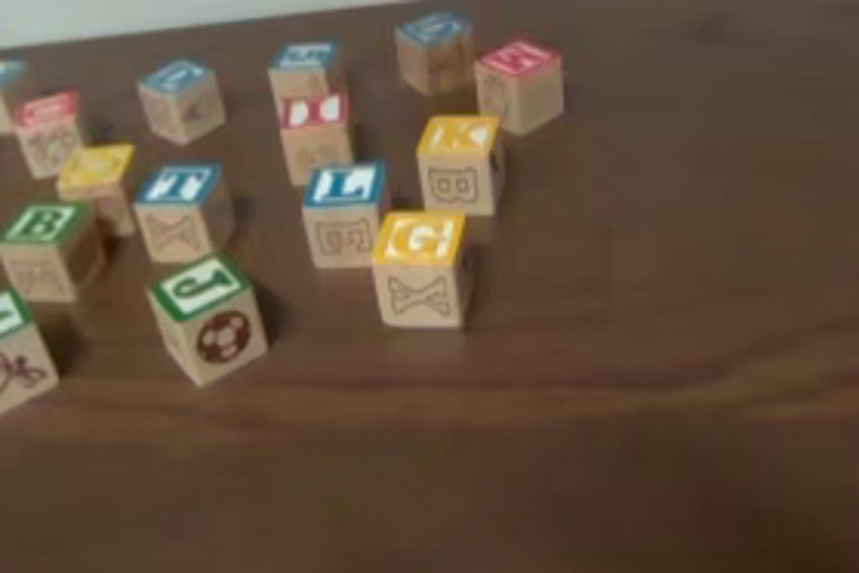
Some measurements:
> The block at pixel (201, 297) width? I need it in centimetres.
approximately 3.5 cm
> Find the depth of the block at pixel (201, 297). I need it in centimetres.
approximately 34.7 cm
